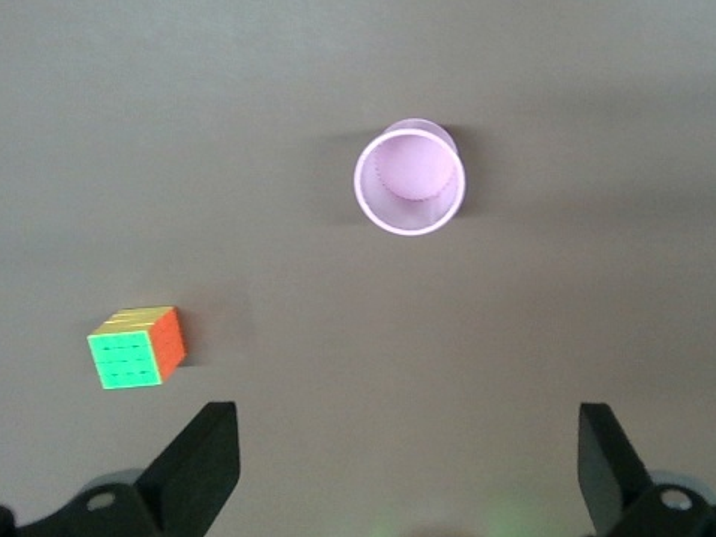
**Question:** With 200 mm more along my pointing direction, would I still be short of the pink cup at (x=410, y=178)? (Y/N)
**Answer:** Y

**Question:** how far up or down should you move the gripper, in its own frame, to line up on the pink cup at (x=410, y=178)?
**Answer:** up: 67 mm

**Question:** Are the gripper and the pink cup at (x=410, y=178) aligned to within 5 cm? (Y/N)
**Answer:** N

